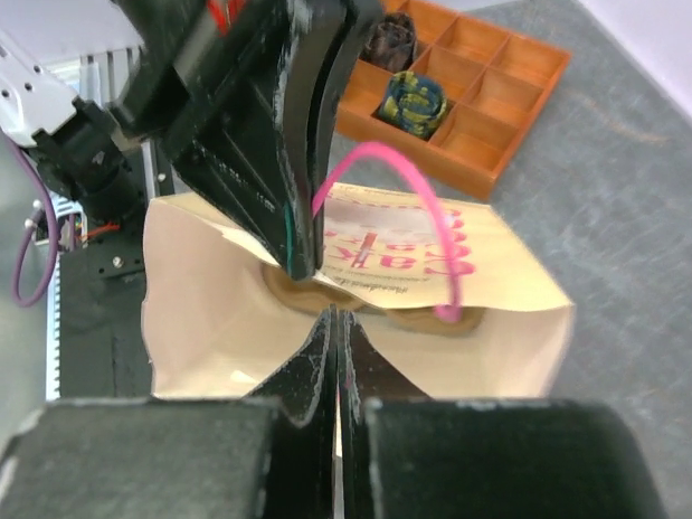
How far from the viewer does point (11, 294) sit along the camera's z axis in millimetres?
483

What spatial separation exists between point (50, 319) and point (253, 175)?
412 mm

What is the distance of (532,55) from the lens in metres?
0.62

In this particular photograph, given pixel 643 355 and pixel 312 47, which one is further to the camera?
pixel 643 355

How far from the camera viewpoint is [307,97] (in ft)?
0.52

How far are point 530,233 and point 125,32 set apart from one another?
666 mm

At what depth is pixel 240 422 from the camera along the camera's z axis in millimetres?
33

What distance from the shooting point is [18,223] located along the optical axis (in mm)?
530

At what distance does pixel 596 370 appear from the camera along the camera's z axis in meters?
0.44

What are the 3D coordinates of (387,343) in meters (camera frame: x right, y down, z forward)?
(0.040, 0.081, 0.420)

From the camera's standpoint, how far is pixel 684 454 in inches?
15.85

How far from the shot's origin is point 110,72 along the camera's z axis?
0.66 metres

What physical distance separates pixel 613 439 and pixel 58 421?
0.04 metres

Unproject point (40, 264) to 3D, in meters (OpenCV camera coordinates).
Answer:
(-0.355, 0.006, 0.502)

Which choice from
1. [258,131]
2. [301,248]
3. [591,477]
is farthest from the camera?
[301,248]

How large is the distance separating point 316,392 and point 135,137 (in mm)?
142

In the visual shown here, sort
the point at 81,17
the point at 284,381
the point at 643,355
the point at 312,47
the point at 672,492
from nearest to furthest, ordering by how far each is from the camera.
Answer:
the point at 284,381, the point at 312,47, the point at 672,492, the point at 643,355, the point at 81,17

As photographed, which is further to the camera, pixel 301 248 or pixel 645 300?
pixel 645 300

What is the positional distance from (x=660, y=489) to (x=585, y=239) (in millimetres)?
260

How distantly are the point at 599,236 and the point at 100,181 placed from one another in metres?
0.56

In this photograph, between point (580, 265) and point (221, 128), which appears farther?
point (580, 265)

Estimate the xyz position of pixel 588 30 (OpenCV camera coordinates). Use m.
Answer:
(0.391, -0.368, 0.698)

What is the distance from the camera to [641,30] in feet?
2.16
